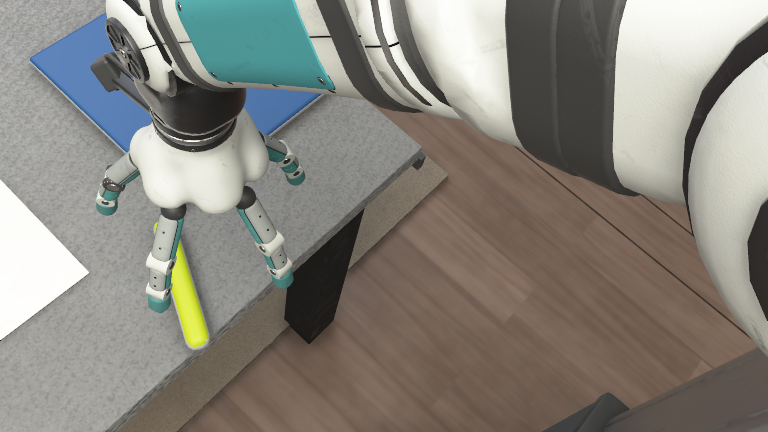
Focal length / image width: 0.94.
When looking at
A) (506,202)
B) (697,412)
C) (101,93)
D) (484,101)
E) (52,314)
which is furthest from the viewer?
(506,202)

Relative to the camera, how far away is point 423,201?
1821 mm

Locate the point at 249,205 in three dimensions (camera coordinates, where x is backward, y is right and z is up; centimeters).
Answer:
(-56.6, -10.5, 0.8)

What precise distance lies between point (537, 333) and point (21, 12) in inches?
49.16

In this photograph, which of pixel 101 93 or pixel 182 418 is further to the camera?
pixel 182 418

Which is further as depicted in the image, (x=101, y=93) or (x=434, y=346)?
(x=434, y=346)

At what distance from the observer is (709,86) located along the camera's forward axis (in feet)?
0.436

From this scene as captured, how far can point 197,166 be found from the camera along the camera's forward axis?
0.521 metres

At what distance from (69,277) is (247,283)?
0.204 m

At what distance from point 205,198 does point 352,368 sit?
3.676 ft

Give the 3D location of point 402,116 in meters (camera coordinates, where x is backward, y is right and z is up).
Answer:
(-1.931, 0.050, 0.266)

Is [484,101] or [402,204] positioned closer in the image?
[484,101]

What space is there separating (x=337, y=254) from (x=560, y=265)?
774 millimetres

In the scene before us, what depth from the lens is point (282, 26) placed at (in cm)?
27.1

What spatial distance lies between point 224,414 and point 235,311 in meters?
0.742

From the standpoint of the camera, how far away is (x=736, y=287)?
142mm

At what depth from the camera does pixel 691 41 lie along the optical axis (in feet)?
0.459

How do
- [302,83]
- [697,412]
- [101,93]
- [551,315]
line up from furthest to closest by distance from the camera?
[551,315] → [101,93] → [697,412] → [302,83]

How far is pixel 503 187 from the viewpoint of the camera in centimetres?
187.7

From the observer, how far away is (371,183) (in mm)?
962

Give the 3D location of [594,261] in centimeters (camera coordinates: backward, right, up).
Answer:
(-181.8, 53.1, -11.5)

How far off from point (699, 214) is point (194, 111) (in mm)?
366

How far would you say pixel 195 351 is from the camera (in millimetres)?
828
